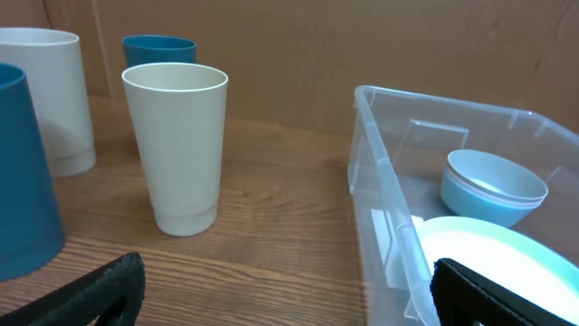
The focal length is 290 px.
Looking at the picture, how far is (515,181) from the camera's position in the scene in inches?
15.55

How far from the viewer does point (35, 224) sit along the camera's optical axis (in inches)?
9.84

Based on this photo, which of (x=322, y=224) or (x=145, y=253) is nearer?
(x=145, y=253)

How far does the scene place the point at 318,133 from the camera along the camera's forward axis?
1.977 ft

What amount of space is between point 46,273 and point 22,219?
57 mm

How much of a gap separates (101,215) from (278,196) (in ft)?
0.692

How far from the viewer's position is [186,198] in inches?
11.46

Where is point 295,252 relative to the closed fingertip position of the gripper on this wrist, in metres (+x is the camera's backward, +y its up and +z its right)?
(-0.226, -0.063, 0.006)

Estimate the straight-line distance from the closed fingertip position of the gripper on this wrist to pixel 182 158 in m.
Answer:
0.197

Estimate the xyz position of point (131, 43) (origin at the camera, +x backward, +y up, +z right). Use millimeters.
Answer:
(-381, 157, -208)

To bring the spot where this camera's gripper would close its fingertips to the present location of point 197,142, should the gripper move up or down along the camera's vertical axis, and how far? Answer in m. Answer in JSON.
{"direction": "up", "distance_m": 0.052}

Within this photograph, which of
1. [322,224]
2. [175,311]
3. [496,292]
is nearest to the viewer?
[496,292]

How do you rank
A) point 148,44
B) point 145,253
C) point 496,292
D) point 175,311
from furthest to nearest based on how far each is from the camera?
point 148,44 → point 145,253 → point 175,311 → point 496,292

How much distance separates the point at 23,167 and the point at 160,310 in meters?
0.158

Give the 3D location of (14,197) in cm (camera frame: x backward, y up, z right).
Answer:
(-22.9, -2.7, -21.7)

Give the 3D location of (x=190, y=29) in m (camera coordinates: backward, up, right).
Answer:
(-0.543, 0.250, -0.187)

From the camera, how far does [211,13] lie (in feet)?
1.722

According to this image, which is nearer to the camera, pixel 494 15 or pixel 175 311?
pixel 175 311

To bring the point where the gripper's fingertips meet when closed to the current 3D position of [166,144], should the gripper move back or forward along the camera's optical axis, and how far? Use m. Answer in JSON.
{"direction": "forward", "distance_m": 0.156}

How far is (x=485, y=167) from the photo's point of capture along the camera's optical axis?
0.438 m

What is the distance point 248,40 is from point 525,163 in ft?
1.583

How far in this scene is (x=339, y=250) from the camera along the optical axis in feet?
1.090

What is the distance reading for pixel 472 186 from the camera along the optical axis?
0.359m

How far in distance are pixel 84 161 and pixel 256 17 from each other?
1.181 ft

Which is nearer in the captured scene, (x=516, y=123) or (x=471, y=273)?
(x=471, y=273)

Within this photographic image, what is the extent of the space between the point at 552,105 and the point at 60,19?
0.950 m

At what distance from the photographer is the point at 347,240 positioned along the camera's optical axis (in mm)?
348
